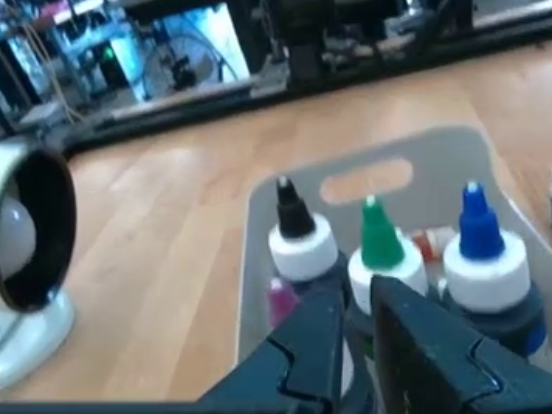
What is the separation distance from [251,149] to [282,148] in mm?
41

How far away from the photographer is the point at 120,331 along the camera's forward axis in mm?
360

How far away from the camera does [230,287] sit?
1.196 feet

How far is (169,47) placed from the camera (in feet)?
11.800

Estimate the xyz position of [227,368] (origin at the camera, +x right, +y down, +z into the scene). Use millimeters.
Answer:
(-28, 95, 299)

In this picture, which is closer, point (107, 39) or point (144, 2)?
point (144, 2)

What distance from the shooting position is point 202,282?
0.379 metres

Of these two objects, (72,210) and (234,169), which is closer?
(72,210)

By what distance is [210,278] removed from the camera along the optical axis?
0.382 m

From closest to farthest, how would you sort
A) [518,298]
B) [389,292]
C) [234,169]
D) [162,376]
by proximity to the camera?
[389,292] → [518,298] → [162,376] → [234,169]

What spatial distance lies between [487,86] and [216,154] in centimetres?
31.3

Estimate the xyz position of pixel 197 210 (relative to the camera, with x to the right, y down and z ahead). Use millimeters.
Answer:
(-74, 3, 485)

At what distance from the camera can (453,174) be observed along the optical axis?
0.296 meters

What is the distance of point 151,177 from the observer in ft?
1.944

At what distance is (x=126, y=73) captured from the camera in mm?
3828

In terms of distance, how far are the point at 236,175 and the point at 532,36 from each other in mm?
398

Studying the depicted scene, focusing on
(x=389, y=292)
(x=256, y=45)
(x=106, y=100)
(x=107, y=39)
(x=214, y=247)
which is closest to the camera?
(x=389, y=292)

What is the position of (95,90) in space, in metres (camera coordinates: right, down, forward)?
(-1.402, -0.906, 3.986)

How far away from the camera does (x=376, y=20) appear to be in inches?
35.93

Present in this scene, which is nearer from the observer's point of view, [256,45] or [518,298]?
[518,298]

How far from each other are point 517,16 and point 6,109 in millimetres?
3983

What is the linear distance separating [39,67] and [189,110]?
12.144 feet

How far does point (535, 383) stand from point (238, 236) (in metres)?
0.366
